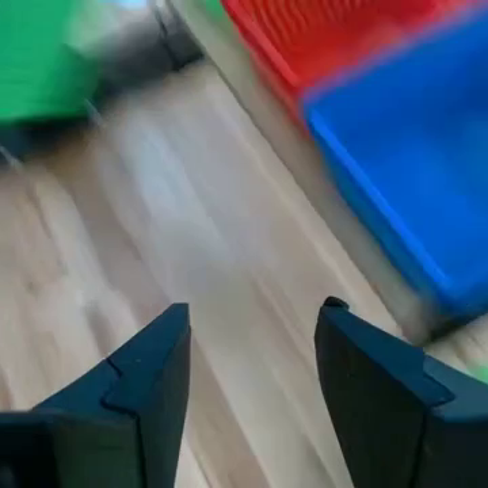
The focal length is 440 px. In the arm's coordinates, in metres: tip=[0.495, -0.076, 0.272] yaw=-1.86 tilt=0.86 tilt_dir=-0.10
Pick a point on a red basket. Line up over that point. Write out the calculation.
Red basket: pixel (309, 38)
Spot straight below the gripper: (302, 424)
Error right in the image: about 0.033 m
Error up in the image: about 0.274 m
Image right, in the arm's axes = (cos(yaw), sin(yaw)) = (cos(-1.86), sin(-1.86)) = (-0.285, -0.958)
Image up, in the arm's axes = (-sin(yaw), cos(yaw)) = (0.958, -0.285)
Move = error right * image right + error up * image up = 0.033 * (-0.285, -0.958) + 0.274 * (0.958, -0.285) = (0.253, -0.110) m
Goal = tip + move = (0.495, -0.076) + (0.253, -0.110) = (0.748, -0.186) m
Distance to move = sqrt(0.253^2 + (-0.110)^2) = 0.276 m
Lined up before moving (within 0.02 m)? 0.276 >= 0.02, so no
